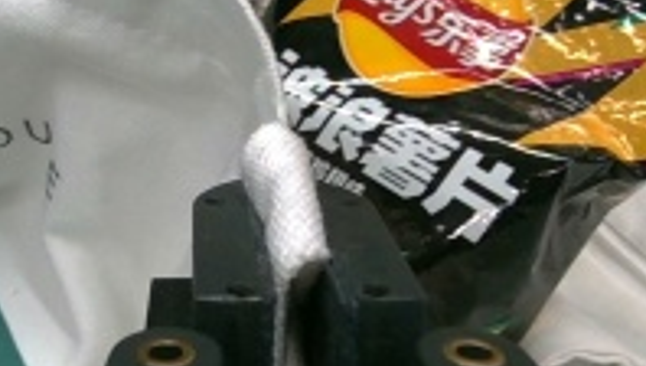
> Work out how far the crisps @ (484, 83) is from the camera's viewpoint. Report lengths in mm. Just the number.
211
